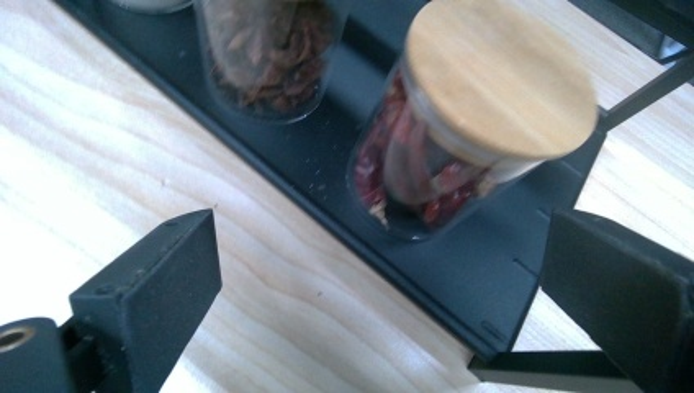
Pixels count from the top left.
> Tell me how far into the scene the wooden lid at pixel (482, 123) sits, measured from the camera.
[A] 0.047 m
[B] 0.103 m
B
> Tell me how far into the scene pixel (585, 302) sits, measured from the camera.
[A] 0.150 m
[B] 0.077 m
B
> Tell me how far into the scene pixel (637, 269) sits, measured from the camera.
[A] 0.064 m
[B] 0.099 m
A
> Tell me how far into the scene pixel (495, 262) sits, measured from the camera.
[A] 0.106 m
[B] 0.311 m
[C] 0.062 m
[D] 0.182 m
D
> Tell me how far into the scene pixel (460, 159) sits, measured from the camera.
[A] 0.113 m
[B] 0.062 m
A
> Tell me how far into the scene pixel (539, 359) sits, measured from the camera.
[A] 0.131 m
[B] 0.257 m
A
